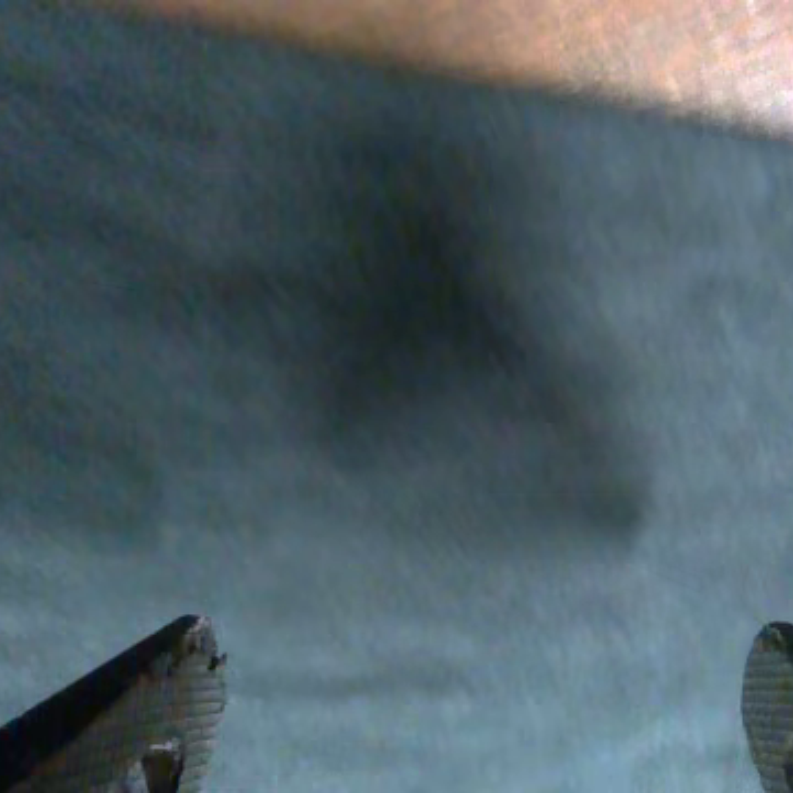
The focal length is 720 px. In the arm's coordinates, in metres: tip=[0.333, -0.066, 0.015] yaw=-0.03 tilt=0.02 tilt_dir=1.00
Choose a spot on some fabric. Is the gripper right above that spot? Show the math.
Fabric: at (492, 386)
Where the gripper would land: (480, 546)
Gap right in the picture ≈ 0.001 m
Gap up in the picture ≈ 0.029 m
Picture right, in the arm's axes = (cos(yaw), sin(yaw)) = (cos(-0.03), sin(-0.03)) = (1.000, -0.030)
Picture up, in the arm's axes = (-sin(yaw), cos(yaw)) = (0.030, 1.000)
Move = gap right · picture right + gap up · picture up = 0.001 · (1.000, -0.030) + 0.029 · (0.030, 1.000) = (0.002, 0.029) m
Target = tip + move = (0.333, -0.066) + (0.002, 0.029) = (0.335, -0.037) m
Distance to move = √(0.002² + 0.029²) = 0.029 m
Lined up (within 0.02 m)? 0.029 ≥ 0.02, so no
